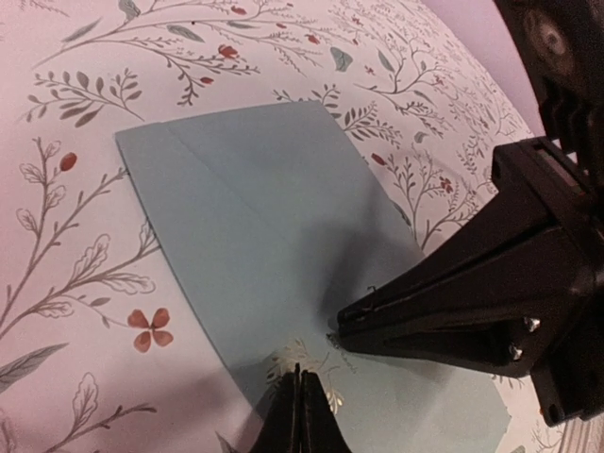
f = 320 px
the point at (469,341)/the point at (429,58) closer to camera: the point at (469,341)
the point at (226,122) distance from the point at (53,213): 8.0 cm
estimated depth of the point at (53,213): 8.3 cm
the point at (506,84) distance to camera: 49.8 cm
